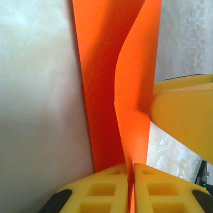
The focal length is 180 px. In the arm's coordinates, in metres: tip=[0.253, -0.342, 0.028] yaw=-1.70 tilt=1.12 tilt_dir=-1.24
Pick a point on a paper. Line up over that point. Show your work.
Paper: pixel (102, 66)
Where the gripper would land: (131, 171)
Error right in the picture ≈ -0.015 m
Error up in the picture ≈ 0.054 m
Picture right, in the arm's axes = (cos(yaw), sin(yaw)) = (cos(-1.70), sin(-1.70)) = (-0.129, -0.992)
Picture up, in the arm's axes = (-sin(yaw), cos(yaw)) = (0.992, -0.129)
Move = error right · picture right + error up · picture up = -0.015 · (-0.129, -0.992) + 0.054 · (0.992, -0.129) = (0.056, 0.008) m
New position = tip + move = (0.253, -0.342) + (0.056, 0.008) = (0.309, -0.334) m
Length of the move = √(0.056² + 0.008²) = 0.057 m
Already lined up (within 0.02 m)? 0.057 ≥ 0.02, so no
